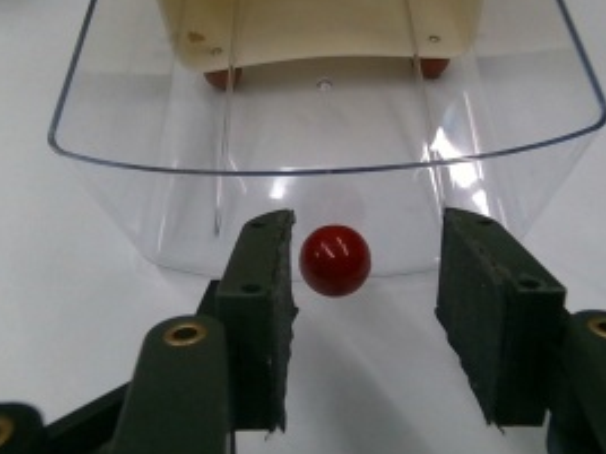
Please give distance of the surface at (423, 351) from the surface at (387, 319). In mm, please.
13
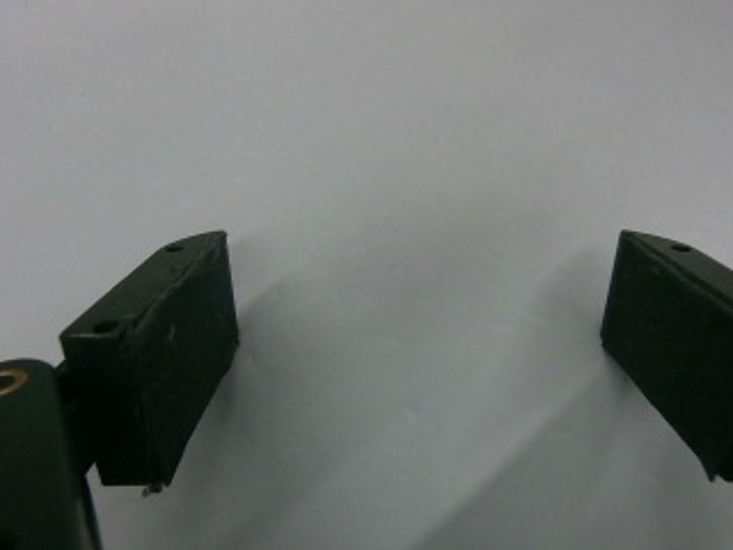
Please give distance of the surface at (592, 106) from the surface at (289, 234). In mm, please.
85
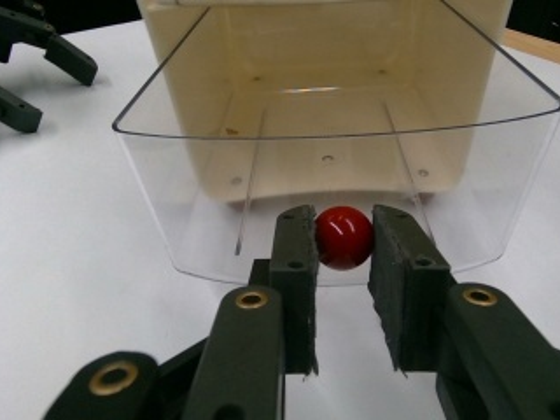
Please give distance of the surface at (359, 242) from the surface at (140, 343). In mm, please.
105
